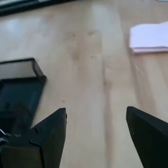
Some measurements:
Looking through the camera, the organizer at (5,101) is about 27 cm away.
